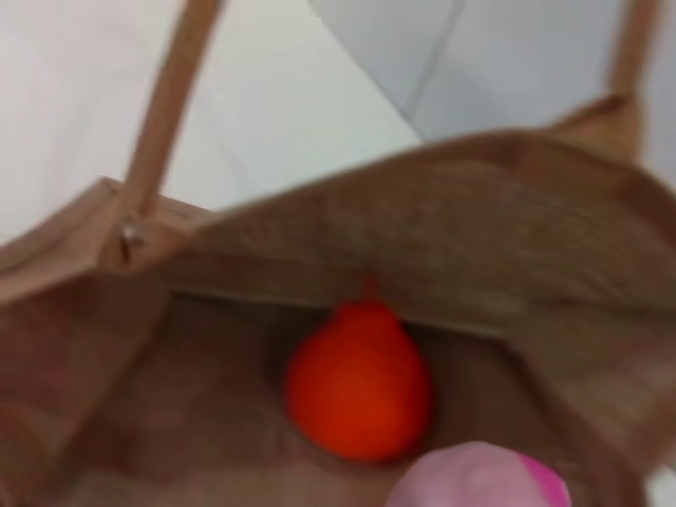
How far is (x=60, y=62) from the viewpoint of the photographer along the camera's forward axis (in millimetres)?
515

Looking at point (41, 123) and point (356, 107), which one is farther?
point (356, 107)

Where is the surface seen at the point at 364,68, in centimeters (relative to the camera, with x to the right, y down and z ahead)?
(2.0, -18.7, 64.2)

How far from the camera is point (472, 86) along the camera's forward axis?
0.55 meters

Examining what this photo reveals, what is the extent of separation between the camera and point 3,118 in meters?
0.46

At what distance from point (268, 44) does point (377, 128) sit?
136 mm

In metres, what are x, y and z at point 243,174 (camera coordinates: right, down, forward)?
(-0.079, -0.062, 0.497)

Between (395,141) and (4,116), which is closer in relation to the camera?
(4,116)

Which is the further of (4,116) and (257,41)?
(257,41)

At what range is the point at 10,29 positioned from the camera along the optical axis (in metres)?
0.52

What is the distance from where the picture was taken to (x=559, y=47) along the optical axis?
1.547 feet

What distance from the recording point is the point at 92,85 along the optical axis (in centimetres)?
51.0

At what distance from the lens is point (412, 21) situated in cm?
58.5

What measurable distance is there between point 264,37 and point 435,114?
0.18m

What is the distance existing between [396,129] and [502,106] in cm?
10.3

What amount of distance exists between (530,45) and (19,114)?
38.3cm

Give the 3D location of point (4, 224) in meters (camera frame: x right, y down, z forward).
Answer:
(-0.216, -0.019, 0.411)

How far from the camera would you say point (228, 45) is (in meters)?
0.59

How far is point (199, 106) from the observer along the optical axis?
0.53m

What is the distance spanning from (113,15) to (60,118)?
0.14 metres

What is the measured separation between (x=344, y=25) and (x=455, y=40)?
0.506ft
